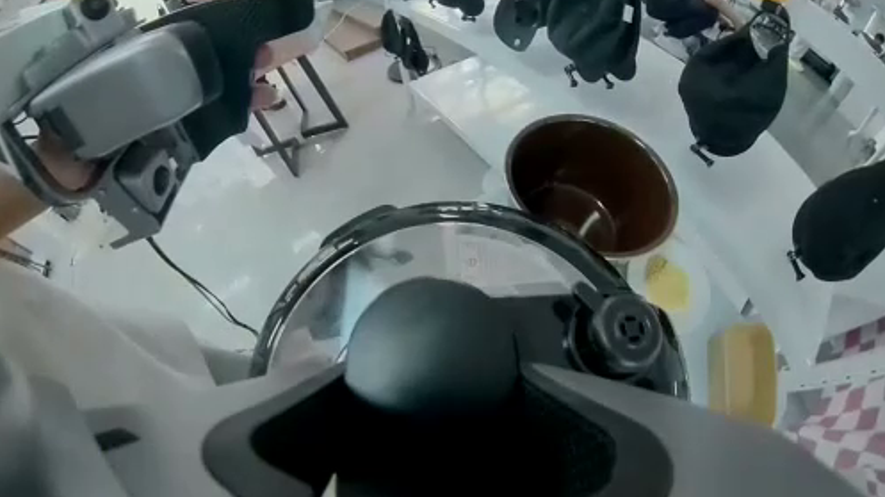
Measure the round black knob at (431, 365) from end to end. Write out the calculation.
Real span ~ 5.2 cm
Endpoints: (420, 417), (449, 281)
Apparent span = sqrt((449 - 420)**2 + (417 - 281)**2) = 139 px
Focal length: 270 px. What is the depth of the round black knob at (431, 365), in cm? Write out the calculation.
Depth = focal length * real span / apparent span = 270 * 5.2 / 139 = 10.1 cm
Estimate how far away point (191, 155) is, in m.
0.139
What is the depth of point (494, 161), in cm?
113.1
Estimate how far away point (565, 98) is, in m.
0.577
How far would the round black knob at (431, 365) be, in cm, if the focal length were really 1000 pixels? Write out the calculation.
Depth = focal length * real span / apparent span = 1000 * 5.2 / 139 = 37.4 cm
